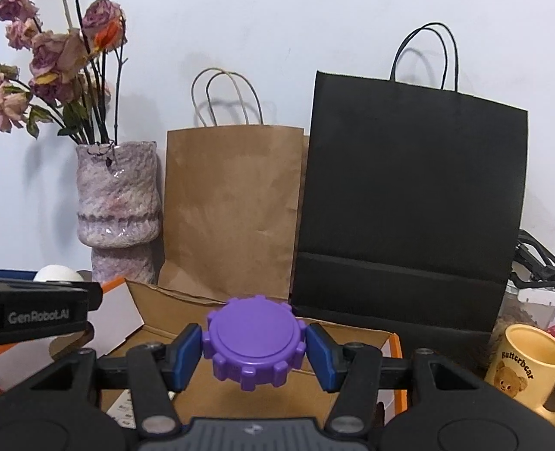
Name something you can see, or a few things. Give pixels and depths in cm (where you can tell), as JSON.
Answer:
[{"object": "purple gear-shaped lid", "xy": [254, 340], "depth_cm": 13.1}, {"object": "tape roll", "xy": [58, 274]}, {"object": "open cardboard box", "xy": [353, 335], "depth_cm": 30.7}, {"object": "orange-edged white box lid", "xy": [116, 323], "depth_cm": 33.3}, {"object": "yellow bear mug", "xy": [530, 368]}]

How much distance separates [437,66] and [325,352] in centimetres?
43.3

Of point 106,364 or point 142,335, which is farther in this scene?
point 142,335

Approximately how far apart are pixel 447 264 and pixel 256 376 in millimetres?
273

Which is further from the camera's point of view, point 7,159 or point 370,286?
point 7,159

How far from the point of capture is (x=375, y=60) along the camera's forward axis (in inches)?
15.29

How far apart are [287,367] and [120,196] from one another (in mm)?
358

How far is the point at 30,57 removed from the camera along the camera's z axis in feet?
1.691

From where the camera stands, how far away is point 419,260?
0.320 m

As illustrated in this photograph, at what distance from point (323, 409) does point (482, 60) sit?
49.5cm

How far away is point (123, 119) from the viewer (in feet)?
1.618

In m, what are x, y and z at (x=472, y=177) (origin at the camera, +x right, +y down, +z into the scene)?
(0.206, -0.054, 0.291)

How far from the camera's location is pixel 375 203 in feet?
1.066

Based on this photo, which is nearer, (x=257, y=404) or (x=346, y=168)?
(x=257, y=404)

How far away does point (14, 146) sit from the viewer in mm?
578

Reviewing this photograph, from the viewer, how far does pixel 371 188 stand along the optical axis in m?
0.324

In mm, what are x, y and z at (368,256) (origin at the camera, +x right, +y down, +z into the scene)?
(98, 32, 335)

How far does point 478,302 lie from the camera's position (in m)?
0.306
